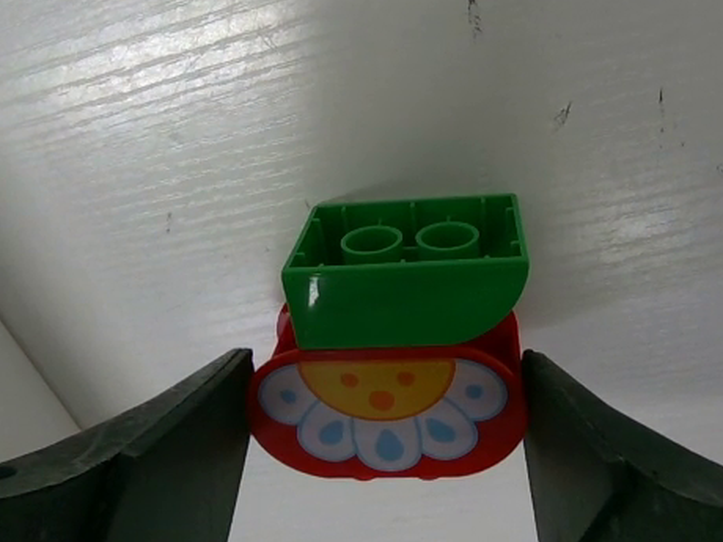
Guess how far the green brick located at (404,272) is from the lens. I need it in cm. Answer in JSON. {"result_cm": 11.7}
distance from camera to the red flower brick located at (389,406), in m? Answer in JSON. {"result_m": 0.134}
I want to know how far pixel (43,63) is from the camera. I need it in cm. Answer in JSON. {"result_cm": 14.2}
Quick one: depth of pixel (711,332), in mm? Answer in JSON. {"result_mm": 149}
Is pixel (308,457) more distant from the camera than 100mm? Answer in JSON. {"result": true}
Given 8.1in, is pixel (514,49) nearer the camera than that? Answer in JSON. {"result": true}
